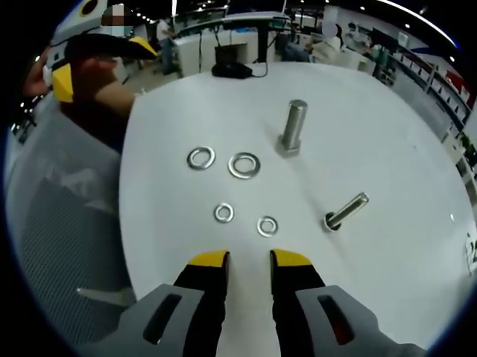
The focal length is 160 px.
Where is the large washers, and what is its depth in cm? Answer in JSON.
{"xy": [245, 166], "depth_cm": 17.9}
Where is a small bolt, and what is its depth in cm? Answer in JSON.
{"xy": [344, 212], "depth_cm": 10.9}
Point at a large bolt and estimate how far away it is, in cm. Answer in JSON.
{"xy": [292, 126], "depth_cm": 15.4}
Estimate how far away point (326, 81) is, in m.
0.347
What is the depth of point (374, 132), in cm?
22.3
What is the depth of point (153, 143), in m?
0.207
